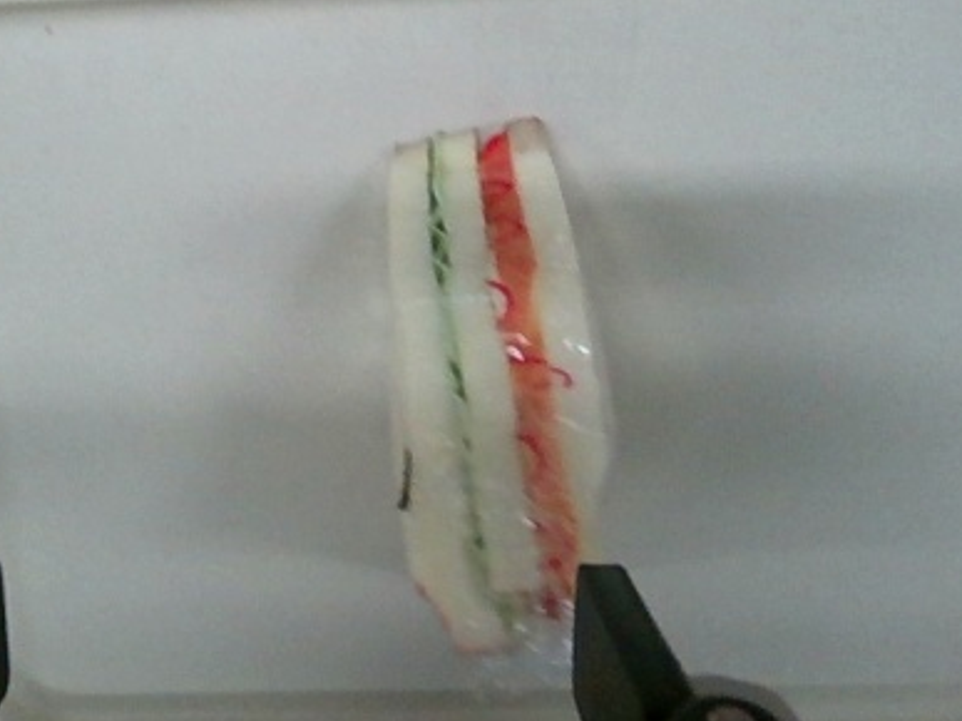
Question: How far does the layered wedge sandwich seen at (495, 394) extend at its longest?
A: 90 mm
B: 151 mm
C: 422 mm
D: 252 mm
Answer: B: 151 mm

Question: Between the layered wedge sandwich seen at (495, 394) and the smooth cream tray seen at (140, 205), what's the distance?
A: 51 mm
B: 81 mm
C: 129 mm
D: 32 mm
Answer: C: 129 mm

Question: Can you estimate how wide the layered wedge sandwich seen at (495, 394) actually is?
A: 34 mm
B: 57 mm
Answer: B: 57 mm

